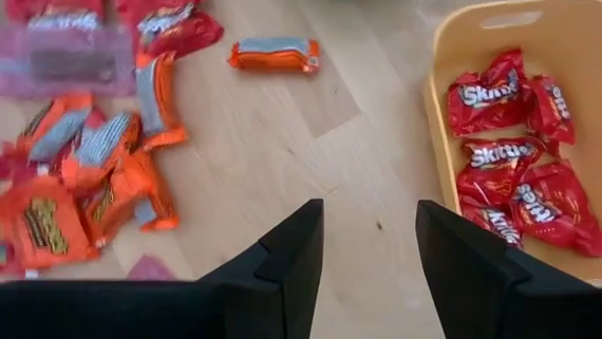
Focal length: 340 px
Would the orange candy packet at [40, 217] mostly fit inside a crop of the image's left half?
Answer: Yes
If the red pack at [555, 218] and the pink packet at [57, 62] got mixed up and traded places, where would the red pack sit relative to the pink packet at [57, 62] afterward, left or right?
Answer: Left
With sorted(objs, key=lambda o: o.x), would the orange candy packet at [40, 217] appear after or before a detection at the image's centre column?
Answer: Before
If the pink packet at [57, 62] had been mistakenly moved to exactly where the red pack is, which way would it need to go back in the image, right or left?
Answer: Left
